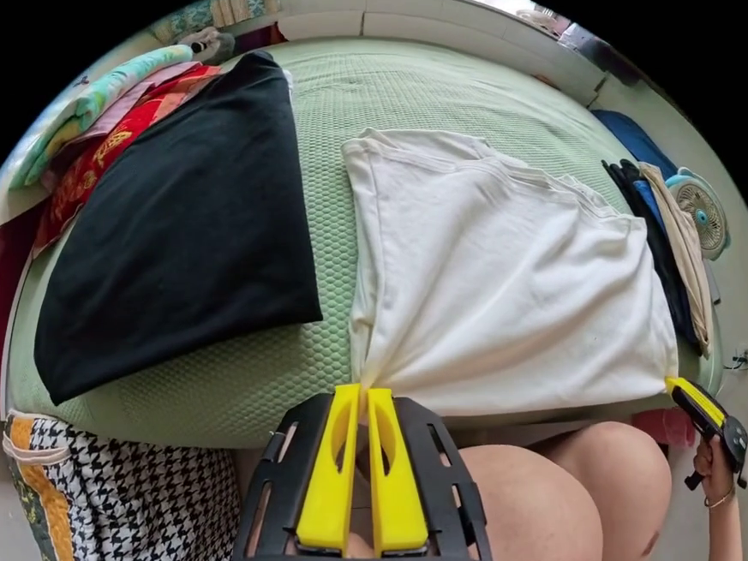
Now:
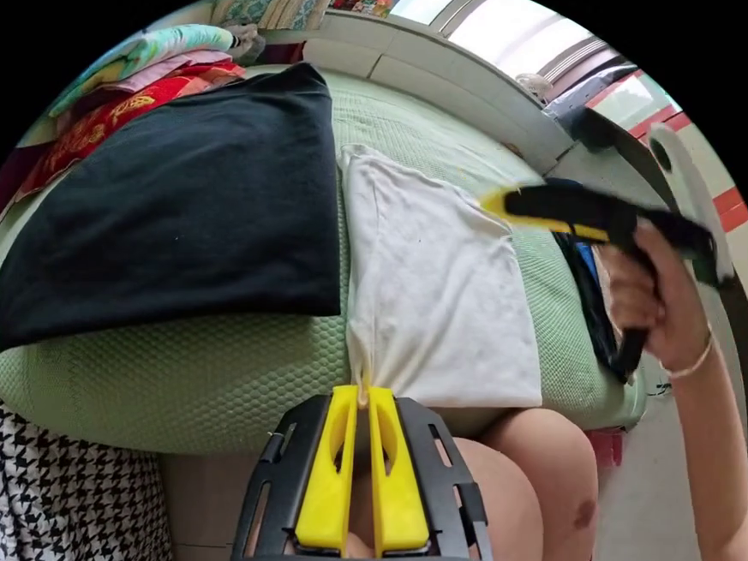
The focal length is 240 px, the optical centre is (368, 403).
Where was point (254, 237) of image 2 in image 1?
[223, 265]
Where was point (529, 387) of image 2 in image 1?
[576, 371]
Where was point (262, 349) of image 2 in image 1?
[260, 362]
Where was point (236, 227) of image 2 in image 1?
[206, 259]
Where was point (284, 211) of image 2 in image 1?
[246, 226]
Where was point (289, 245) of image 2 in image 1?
[255, 263]
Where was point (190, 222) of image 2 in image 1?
[167, 267]
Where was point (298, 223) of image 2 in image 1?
[261, 235]
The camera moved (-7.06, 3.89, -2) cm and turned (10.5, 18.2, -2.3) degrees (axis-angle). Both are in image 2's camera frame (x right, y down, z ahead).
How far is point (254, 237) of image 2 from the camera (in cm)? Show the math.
Match in image 1: (223, 265)
Lens distortion: too large to triangulate
Depth ≈ 15.1 cm
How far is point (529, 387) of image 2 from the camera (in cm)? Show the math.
Match in image 1: (576, 371)
Lens distortion: too large to triangulate
Depth ≈ 29.3 cm
